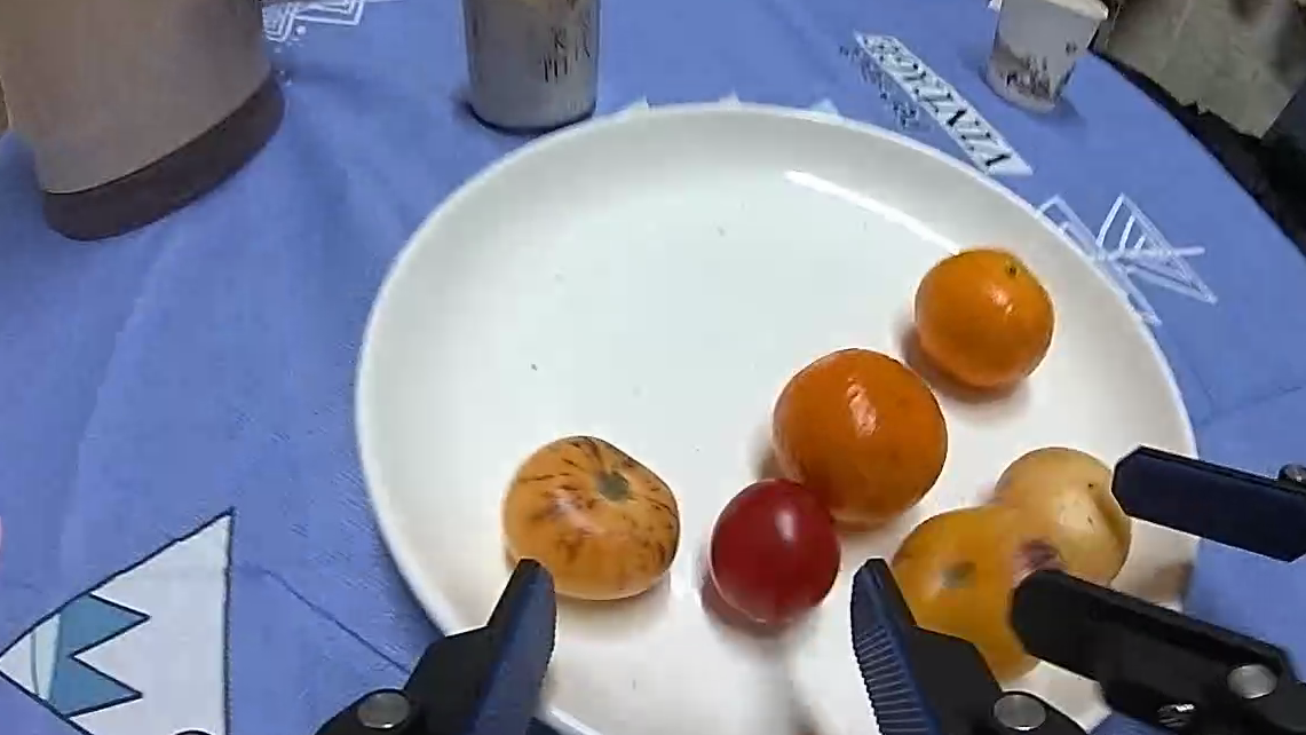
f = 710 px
> If the picture were gradually cropped from its right side, which of the red tomato @ (774, 550) or the paper cup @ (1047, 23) would survive longer?
[a] the paper cup [b] the red tomato
b
> Is the sign of range_to(the paper cup) minus range_to(the red tomato @ (774, 550)) positive or negative?
[a] negative [b] positive
b
> Would it be false to say the paper cup is to the left of the red tomato @ (774, 550) from the camera's view?
[a] yes [b] no
a
> Suppose you skip the orange fruit @ (857, 426) except when it is nearer the camera than the paper cup. Do you skip the orange fruit @ (857, 426)?
[a] yes [b] no
b
